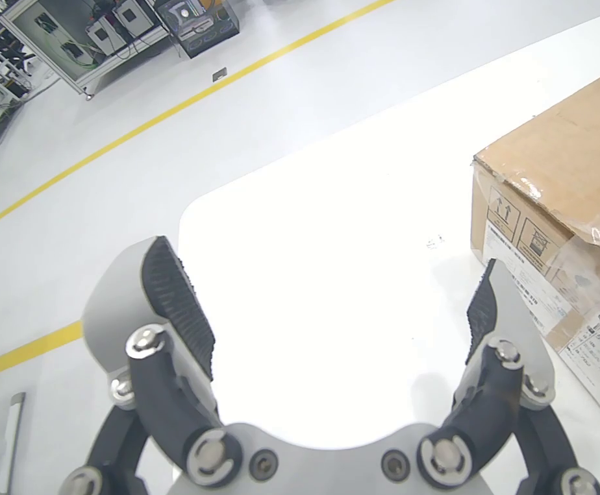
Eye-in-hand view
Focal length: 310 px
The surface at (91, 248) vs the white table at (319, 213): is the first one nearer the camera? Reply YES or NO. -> NO
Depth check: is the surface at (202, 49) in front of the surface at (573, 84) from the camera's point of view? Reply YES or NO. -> NO
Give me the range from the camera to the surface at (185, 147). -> 1.95 m
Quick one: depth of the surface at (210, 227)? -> 0.58 m
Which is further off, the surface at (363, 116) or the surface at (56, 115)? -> The surface at (56, 115)
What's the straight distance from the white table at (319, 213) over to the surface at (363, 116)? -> 1.15 m
